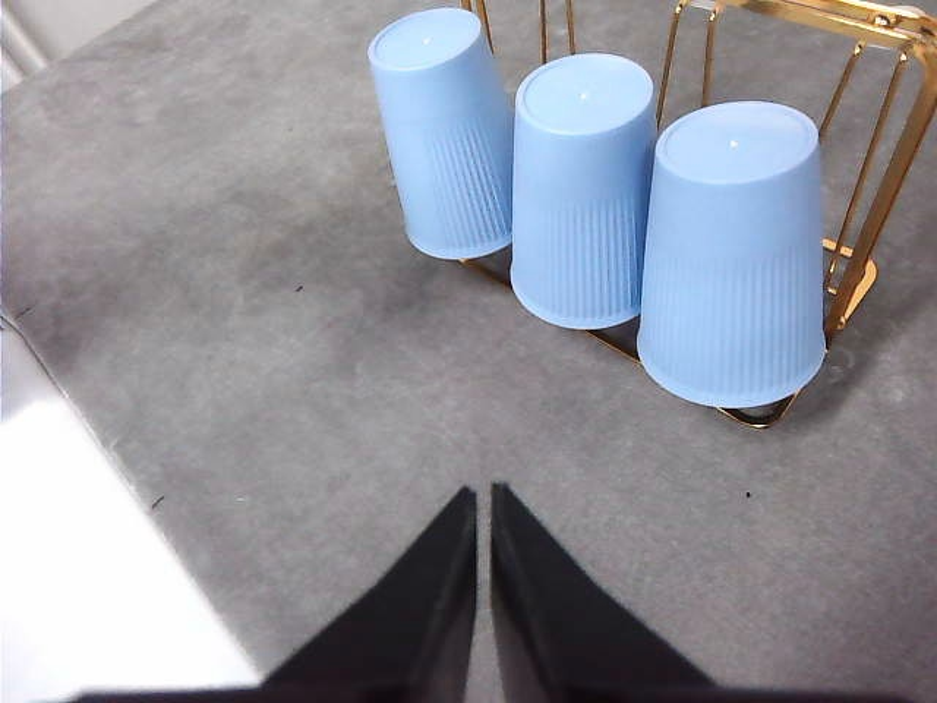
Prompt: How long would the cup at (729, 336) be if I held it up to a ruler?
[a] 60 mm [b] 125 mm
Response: [b]

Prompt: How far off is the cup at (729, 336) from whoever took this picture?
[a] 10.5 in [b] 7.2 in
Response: [a]

